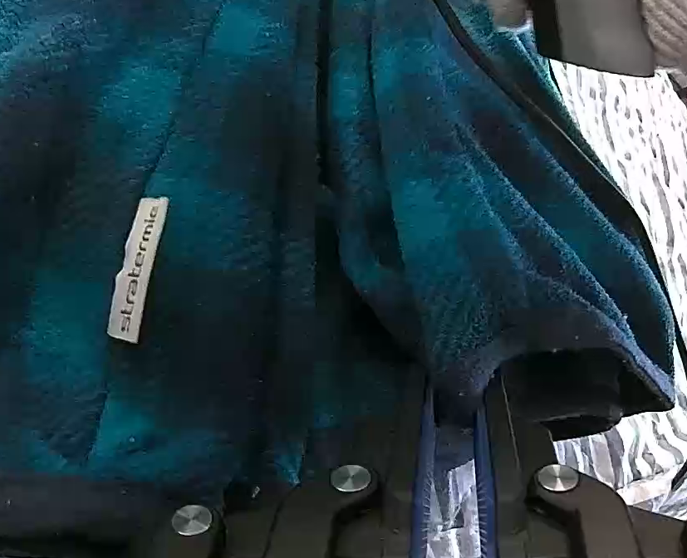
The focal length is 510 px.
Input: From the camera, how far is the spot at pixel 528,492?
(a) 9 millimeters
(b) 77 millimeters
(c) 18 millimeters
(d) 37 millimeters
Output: (b) 77 millimeters
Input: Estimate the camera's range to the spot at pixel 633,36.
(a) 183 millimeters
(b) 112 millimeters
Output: (b) 112 millimeters
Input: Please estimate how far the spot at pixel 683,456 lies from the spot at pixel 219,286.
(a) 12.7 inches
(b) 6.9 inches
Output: (a) 12.7 inches
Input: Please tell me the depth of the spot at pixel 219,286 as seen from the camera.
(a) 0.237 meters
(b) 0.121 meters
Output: (b) 0.121 meters
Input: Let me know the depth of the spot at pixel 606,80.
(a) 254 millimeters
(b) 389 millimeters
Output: (b) 389 millimeters
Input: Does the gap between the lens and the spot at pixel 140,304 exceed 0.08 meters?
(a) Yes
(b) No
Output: (a) Yes
